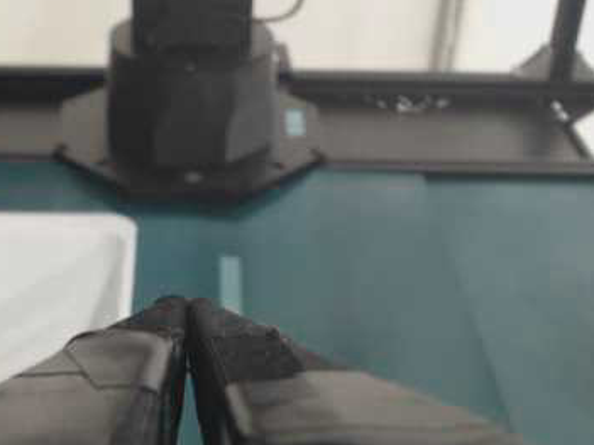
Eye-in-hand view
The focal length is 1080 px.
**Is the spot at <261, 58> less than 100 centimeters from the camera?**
yep

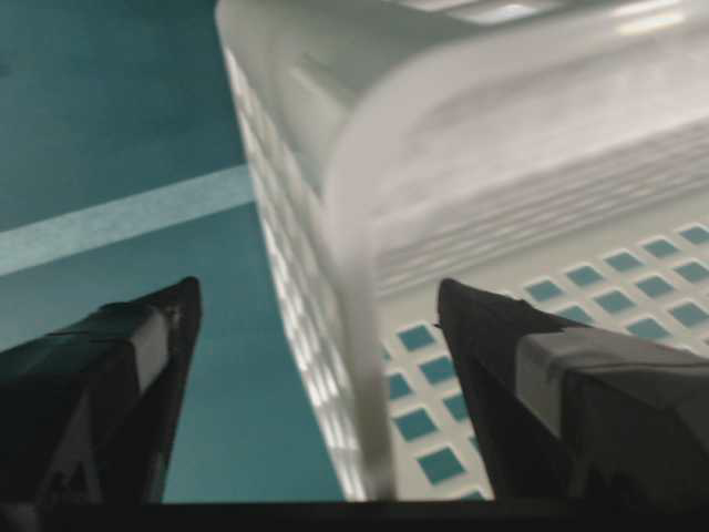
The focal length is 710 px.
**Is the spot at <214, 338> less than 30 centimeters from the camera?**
yep

